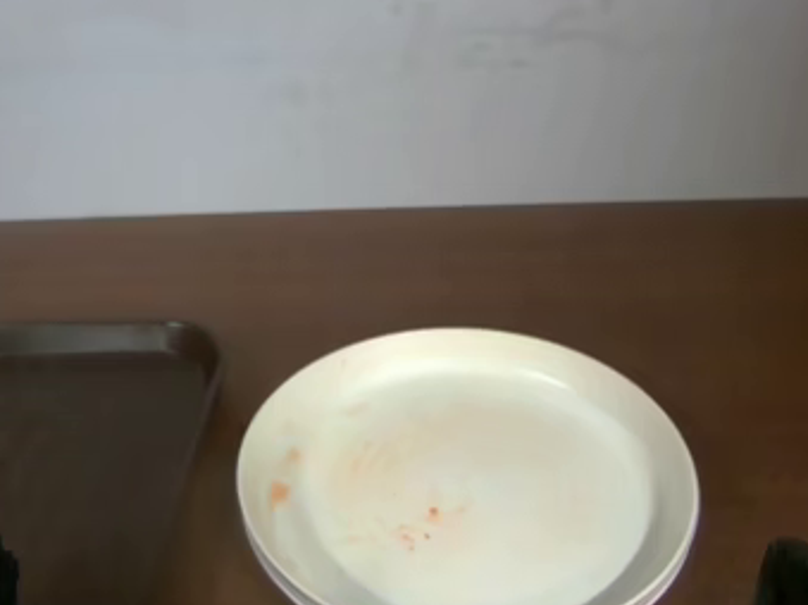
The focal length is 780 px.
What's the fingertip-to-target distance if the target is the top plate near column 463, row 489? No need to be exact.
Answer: Roughly 25cm.
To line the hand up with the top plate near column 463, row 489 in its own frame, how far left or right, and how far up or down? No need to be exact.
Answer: Right by 4cm and down by 15cm.
